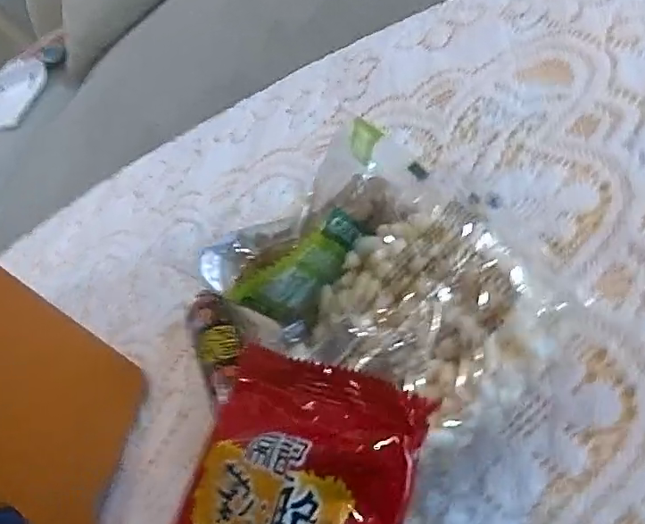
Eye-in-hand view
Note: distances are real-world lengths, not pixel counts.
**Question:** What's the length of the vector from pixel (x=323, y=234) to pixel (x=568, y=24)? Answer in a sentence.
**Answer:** Measured point to point, pixel (x=323, y=234) and pixel (x=568, y=24) are 168 millimeters apart.

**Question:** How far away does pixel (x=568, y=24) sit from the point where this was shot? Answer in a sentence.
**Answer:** The estimated depth of pixel (x=568, y=24) from the camera is 281 millimeters.

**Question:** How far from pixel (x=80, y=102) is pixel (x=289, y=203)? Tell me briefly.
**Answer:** The distance separating pixel (x=289, y=203) and pixel (x=80, y=102) is roughly 651 millimeters.

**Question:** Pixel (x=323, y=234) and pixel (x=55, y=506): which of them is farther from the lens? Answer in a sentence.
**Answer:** In terms of distance to the camera, between pixel (x=323, y=234) and pixel (x=55, y=506) the larger belongs to pixel (x=55, y=506).

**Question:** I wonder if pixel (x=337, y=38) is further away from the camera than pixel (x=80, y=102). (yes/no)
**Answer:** No.

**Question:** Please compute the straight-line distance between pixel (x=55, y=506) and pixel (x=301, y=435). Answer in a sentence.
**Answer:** The actual distance between pixel (x=55, y=506) and pixel (x=301, y=435) is close to 154 millimeters.

